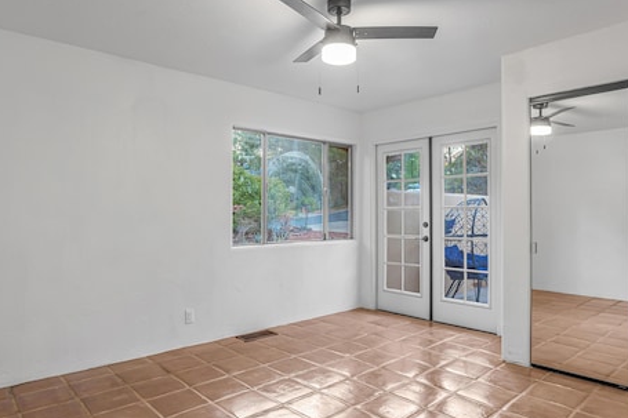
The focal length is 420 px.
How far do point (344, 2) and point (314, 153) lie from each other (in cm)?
270

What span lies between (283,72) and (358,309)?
3.11 meters

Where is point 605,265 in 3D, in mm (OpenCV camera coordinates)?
(2279, 449, 3293)

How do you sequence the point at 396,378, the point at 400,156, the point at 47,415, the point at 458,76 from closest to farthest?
the point at 47,415 → the point at 396,378 → the point at 458,76 → the point at 400,156

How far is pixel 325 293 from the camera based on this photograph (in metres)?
5.20

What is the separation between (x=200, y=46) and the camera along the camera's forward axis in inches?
136

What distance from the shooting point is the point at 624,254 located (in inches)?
124

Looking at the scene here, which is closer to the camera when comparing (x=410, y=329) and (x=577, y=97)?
(x=577, y=97)

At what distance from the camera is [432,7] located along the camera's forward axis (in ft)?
9.38

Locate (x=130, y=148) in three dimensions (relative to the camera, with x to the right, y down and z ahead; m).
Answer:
(-1.59, -0.52, 3.69)

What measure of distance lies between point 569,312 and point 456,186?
181cm

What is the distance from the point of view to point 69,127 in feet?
11.1

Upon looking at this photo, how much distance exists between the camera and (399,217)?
17.6ft

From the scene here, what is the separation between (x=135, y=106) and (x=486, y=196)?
3.57 meters

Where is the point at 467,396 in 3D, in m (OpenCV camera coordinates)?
(1.06, 1.30, 2.84)

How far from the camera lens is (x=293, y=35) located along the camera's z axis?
326cm

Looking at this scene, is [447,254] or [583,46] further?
[447,254]

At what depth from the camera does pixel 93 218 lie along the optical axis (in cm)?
347

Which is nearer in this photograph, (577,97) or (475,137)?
(577,97)

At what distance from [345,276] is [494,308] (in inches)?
72.4

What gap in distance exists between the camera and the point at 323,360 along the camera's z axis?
3566 millimetres

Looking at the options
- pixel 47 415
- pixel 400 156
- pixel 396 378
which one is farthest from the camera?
pixel 400 156

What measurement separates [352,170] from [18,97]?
3.74 metres
